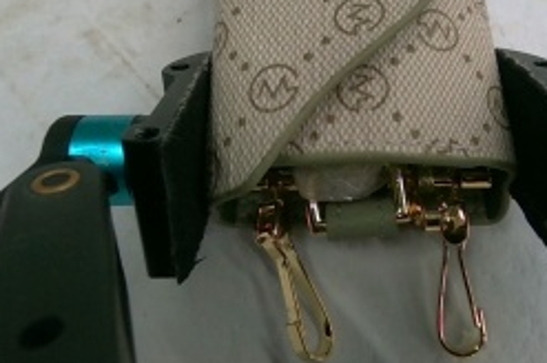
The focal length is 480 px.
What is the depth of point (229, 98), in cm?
7.9
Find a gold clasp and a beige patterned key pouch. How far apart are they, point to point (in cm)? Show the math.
Gold clasp: at (455, 220), depth: about 8.3 cm
Beige patterned key pouch: at (359, 127), depth: about 7.5 cm
Difference across the image: about 2.4 cm
Depth difference = 8.3 - 7.5 = 0.8 cm
Total distance = sqrt(difference across the image^2 + depth difference^2) = sqrt(2.4^2 + 0.8^2) = 2.5 cm
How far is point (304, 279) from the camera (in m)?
0.092
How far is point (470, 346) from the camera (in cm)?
9.0
